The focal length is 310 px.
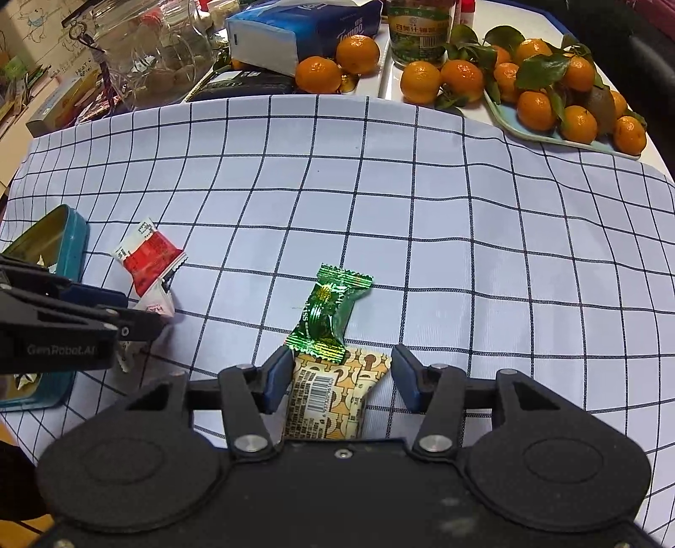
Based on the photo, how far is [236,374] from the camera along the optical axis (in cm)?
8.9

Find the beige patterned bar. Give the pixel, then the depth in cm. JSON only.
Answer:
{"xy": [329, 400], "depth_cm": 13.5}

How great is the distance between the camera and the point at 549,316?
0.553ft

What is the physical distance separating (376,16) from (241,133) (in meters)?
0.239

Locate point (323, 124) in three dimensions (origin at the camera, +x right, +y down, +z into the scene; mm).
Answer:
(-18, -126, 240)

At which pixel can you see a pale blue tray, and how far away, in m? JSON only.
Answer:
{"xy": [548, 139], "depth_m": 0.218}

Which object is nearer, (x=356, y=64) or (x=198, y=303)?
(x=198, y=303)

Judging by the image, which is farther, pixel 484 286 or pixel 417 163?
pixel 417 163

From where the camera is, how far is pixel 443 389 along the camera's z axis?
0.079 metres

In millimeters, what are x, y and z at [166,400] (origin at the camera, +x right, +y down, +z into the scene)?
(-52, 36, 75)

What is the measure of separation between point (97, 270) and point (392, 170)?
0.907 ft

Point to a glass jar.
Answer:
(155, 55)

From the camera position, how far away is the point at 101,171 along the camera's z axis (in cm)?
26.9

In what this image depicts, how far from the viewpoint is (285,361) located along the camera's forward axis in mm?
123

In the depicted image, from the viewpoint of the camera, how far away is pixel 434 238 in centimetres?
20.0

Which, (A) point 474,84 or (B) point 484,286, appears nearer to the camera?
(B) point 484,286

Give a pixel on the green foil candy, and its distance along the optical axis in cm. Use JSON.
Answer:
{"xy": [329, 312], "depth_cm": 16.9}

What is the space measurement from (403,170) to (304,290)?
11.9 cm

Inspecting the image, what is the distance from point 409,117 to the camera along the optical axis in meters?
0.234

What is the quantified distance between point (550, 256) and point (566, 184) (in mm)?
82

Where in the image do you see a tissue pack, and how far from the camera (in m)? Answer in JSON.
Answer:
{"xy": [295, 30], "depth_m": 0.219}

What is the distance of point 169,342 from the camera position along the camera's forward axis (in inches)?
7.39
